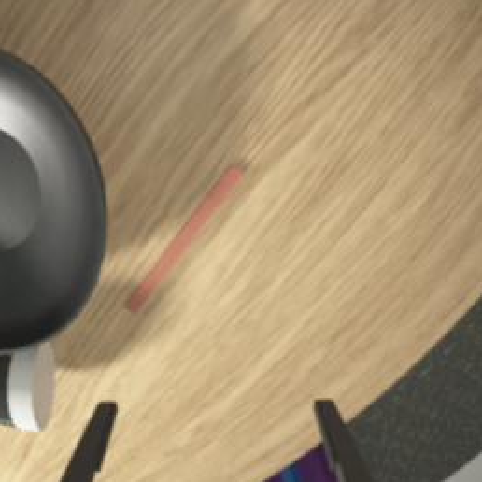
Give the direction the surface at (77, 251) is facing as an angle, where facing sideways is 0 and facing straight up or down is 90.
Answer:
About 50 deg
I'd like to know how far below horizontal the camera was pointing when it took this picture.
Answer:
About 61 deg
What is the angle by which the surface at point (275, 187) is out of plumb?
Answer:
About 90 deg
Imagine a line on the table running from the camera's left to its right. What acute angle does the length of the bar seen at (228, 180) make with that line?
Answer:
About 51 deg
